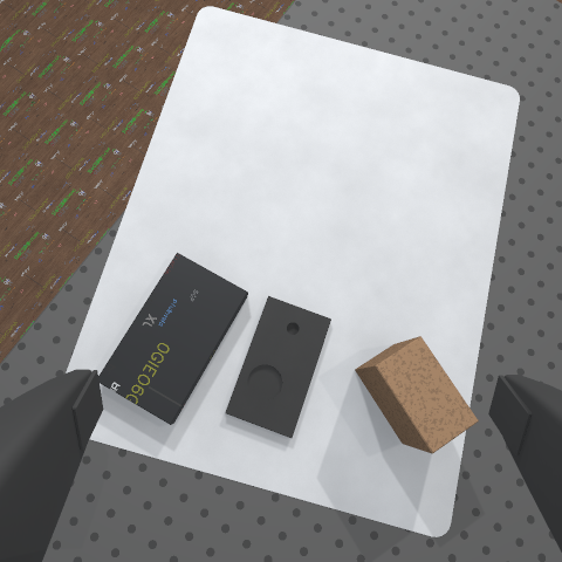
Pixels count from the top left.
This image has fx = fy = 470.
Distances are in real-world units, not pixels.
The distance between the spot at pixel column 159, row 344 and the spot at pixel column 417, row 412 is 0.201 m.
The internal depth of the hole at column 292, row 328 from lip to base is 0.006 m.
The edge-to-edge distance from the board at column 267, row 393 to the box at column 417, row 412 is 0.033 m.
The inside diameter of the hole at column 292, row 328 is 0.011 m.
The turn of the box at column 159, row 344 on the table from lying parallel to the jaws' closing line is 61 deg.
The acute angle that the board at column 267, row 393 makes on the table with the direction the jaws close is 71 deg.
